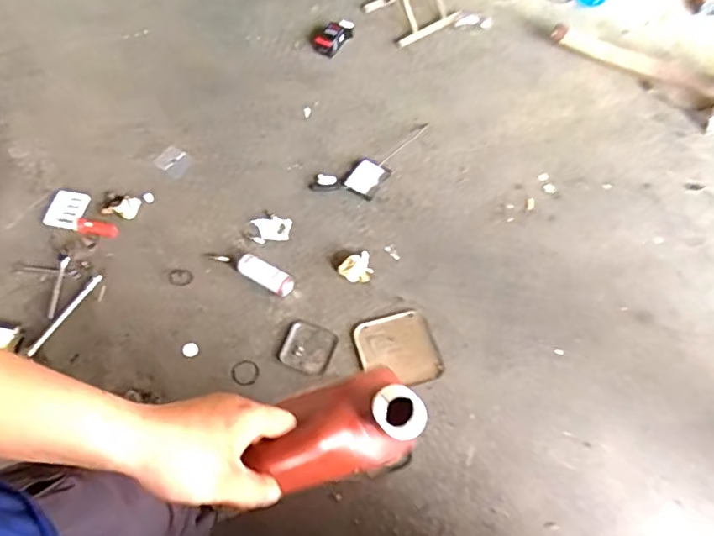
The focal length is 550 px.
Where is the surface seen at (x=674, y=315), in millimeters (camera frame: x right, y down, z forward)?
(908, 136, 1566)

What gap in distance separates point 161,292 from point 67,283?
0.28 metres

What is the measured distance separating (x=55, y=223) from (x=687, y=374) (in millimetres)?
1895

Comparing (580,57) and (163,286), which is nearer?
(163,286)

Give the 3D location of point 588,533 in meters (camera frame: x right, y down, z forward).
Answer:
(0.557, 0.638, 1.315)

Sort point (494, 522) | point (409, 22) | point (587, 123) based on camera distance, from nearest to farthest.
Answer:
1. point (494, 522)
2. point (587, 123)
3. point (409, 22)

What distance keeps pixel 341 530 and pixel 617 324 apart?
946mm

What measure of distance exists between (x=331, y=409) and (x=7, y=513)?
1.051ft

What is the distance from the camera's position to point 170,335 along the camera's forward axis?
156.4 centimetres

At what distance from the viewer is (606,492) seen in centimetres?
136.0

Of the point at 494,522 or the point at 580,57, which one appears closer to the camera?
the point at 494,522

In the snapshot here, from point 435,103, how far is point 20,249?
4.781ft

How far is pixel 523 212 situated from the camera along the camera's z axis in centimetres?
176.2

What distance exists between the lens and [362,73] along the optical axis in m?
2.06

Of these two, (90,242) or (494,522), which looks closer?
(494,522)

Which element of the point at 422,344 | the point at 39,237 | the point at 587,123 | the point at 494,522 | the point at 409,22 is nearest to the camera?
the point at 494,522

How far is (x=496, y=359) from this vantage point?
1.51m

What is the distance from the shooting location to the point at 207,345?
154.0 cm

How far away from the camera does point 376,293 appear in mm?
1608

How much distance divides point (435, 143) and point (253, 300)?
82.7 cm

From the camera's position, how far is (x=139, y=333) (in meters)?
1.55

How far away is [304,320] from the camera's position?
1.56 meters

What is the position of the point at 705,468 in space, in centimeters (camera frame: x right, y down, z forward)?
(88.3, 50.8, 138.6)
